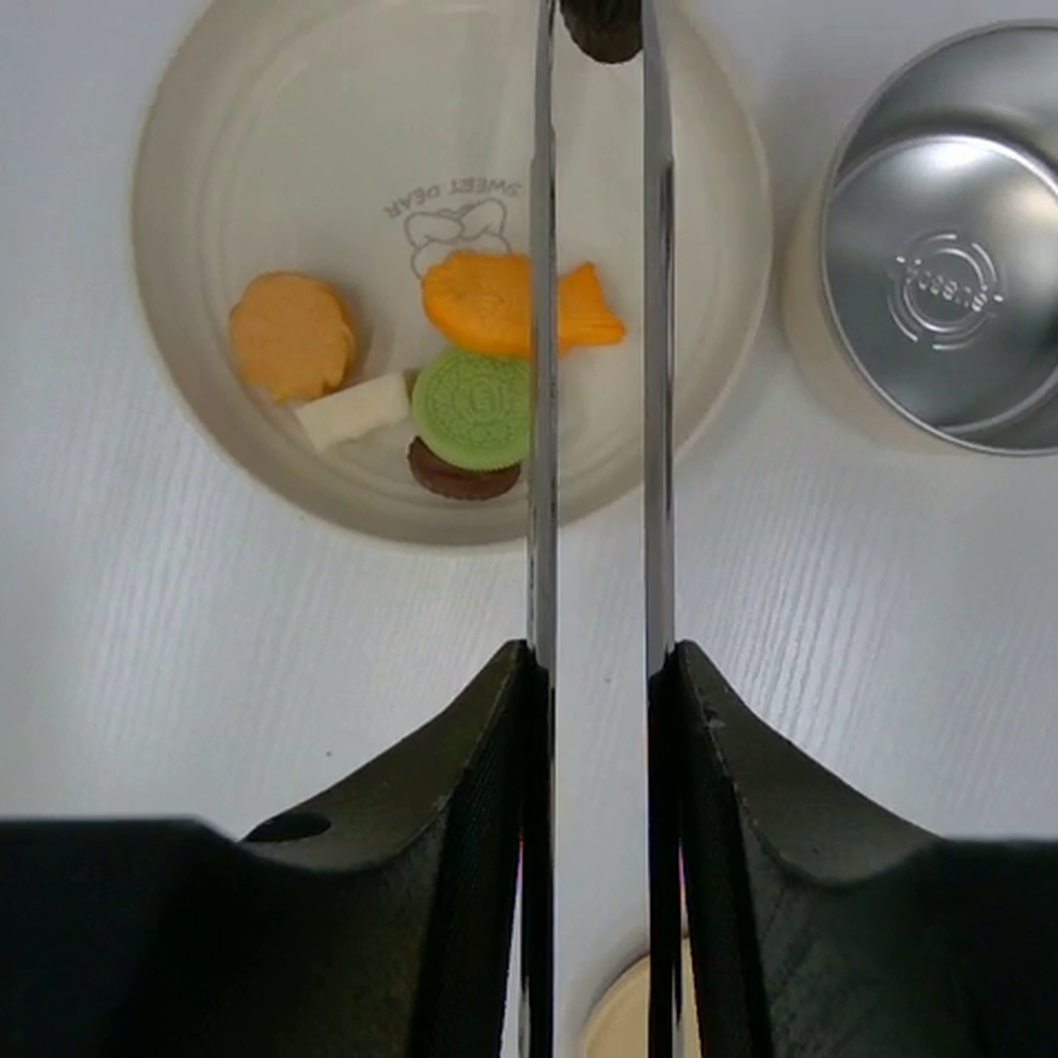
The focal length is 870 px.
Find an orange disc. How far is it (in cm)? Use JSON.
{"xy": [292, 333], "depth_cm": 27.0}
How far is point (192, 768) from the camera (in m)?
0.302
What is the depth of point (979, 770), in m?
0.309
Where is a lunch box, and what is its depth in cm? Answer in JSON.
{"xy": [1026, 232], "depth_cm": 28.5}
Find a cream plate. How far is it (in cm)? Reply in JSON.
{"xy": [179, 155], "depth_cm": 26.8}
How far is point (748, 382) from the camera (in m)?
0.294
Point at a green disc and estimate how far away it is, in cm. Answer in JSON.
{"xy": [468, 406], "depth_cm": 27.1}
